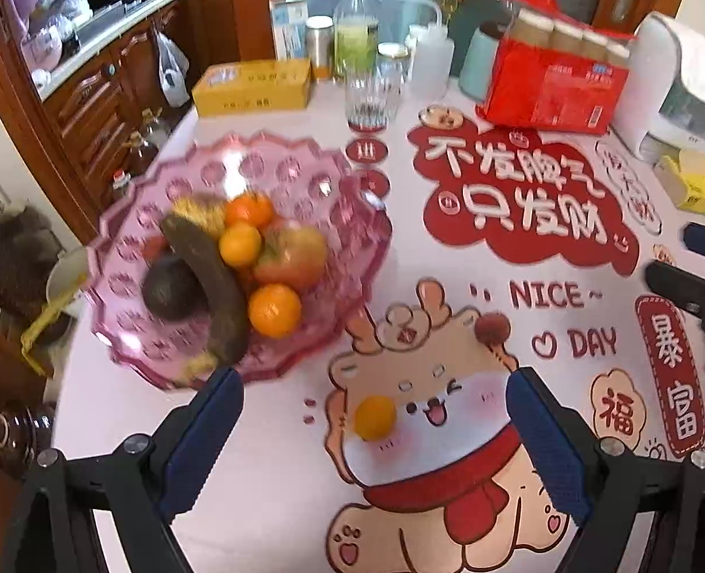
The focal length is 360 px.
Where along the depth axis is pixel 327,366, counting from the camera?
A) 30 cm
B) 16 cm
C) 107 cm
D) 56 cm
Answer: A)
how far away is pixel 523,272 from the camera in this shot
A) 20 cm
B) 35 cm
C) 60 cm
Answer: B)
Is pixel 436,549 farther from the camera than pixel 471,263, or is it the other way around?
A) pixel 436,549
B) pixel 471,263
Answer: B)
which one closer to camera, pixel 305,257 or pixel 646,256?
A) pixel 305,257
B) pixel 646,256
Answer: A)
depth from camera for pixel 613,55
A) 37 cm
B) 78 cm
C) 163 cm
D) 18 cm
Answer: A)
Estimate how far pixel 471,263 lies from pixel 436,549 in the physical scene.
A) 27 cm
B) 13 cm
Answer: A)
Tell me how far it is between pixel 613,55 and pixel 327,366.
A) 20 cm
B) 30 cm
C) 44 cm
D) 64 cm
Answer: D)
